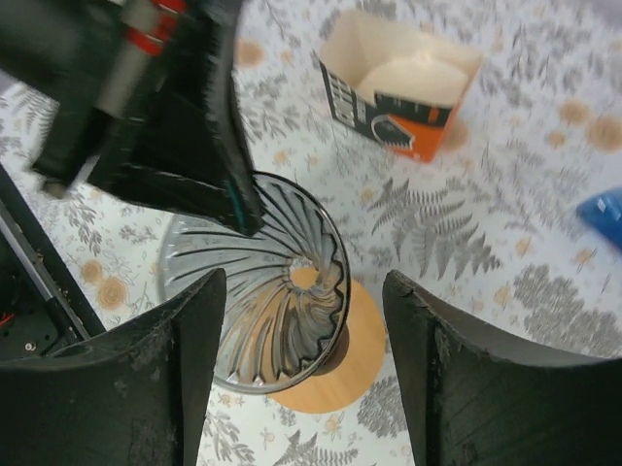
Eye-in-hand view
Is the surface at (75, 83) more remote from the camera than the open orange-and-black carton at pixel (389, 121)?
No
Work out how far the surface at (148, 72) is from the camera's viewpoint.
Close to 0.119 m.
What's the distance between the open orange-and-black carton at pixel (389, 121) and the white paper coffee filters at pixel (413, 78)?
Around 0.047 m.
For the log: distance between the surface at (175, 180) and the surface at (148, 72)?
approx 0.065 m
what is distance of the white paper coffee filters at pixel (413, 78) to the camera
About 0.372 m.
